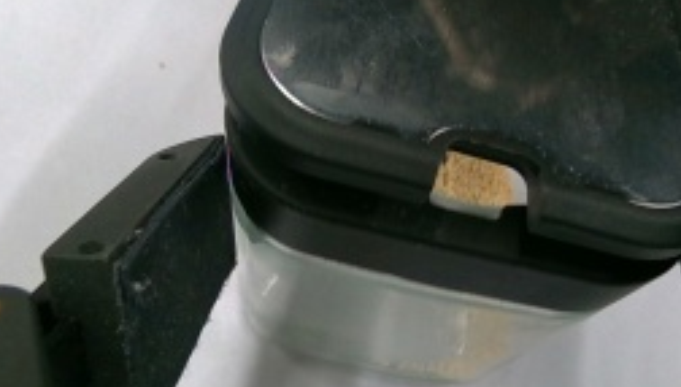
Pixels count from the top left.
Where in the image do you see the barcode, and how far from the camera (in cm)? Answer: Barcode not found
Estimate how far from the lens pixel (x=168, y=185) is. (Unit: cm) Answer: 8.5
What's the camera depth reading for pixel (x=398, y=185)? (Unit: cm) Answer: 8.3
